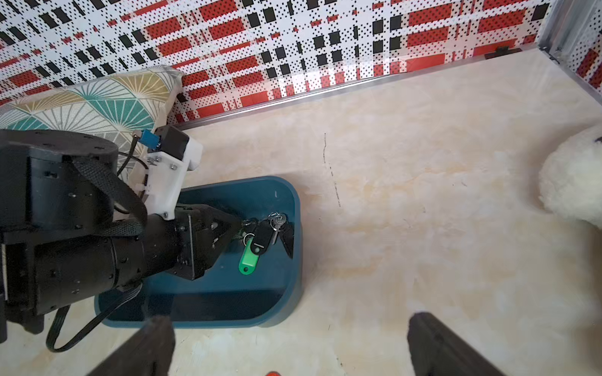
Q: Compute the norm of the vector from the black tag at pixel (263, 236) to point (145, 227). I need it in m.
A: 0.156 m
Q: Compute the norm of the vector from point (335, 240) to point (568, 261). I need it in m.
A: 0.226 m
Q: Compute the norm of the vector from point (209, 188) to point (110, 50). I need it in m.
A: 0.405 m
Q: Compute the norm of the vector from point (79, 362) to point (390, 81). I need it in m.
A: 0.646 m
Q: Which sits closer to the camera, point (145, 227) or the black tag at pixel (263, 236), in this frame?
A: Point (145, 227)
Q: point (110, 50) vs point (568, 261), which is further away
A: Point (110, 50)
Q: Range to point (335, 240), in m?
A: 0.326 m
